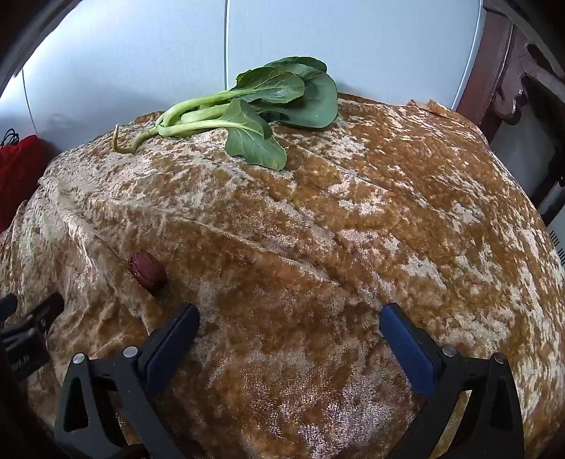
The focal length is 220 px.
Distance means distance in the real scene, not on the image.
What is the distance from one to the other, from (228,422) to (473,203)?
9.08 inches

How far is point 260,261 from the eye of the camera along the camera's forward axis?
4.51 inches

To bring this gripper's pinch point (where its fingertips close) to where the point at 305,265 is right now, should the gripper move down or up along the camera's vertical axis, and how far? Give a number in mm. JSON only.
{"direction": "up", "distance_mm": 24}

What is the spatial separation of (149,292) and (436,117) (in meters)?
0.396

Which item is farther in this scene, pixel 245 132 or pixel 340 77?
pixel 340 77

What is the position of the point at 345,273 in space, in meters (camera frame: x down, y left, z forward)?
(0.018, -0.031, 0.113)

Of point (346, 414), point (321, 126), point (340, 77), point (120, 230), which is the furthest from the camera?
point (340, 77)

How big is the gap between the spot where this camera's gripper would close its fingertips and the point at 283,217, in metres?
0.051

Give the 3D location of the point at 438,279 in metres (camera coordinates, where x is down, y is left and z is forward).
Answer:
(0.023, -0.091, 0.107)

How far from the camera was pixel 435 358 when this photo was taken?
57 millimetres

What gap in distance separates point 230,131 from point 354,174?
11.9cm

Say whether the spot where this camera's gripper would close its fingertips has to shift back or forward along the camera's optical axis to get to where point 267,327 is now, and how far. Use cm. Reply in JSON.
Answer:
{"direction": "back", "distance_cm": 3.4}

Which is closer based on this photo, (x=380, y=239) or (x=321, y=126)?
(x=380, y=239)

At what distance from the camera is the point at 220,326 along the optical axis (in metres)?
0.095

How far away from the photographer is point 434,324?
0.093 m

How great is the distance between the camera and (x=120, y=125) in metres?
0.224

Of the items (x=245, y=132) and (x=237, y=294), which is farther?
(x=245, y=132)

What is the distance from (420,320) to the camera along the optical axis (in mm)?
96

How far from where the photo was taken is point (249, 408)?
7.0cm

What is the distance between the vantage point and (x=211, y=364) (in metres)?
0.082

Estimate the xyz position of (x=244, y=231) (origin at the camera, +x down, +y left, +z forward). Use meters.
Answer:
(-0.006, 0.025, 0.125)

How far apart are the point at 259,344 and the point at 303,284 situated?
37 mm

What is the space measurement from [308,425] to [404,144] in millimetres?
244

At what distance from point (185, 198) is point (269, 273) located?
0.082m

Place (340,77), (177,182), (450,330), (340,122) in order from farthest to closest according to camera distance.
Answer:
(340,77) → (340,122) → (177,182) → (450,330)

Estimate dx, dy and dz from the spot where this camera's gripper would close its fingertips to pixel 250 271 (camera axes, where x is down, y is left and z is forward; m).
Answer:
(-0.020, 0.021, -0.018)

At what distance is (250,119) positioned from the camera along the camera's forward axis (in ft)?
0.423
